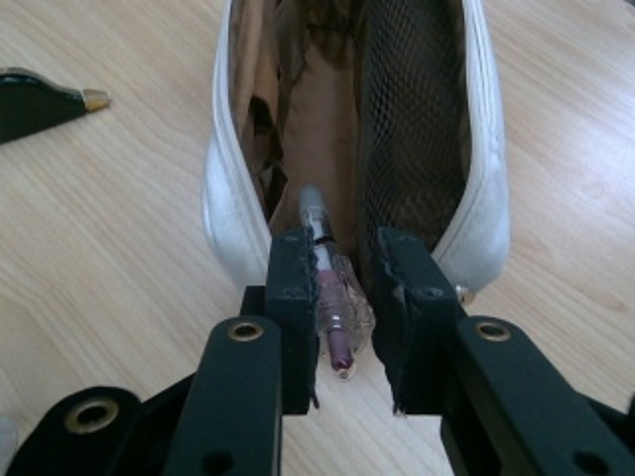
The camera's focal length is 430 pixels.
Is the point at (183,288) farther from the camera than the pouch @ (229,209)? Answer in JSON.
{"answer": true}
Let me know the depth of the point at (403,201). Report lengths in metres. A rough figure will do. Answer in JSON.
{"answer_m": 0.16}
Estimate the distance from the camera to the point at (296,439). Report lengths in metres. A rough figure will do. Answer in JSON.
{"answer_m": 0.19}
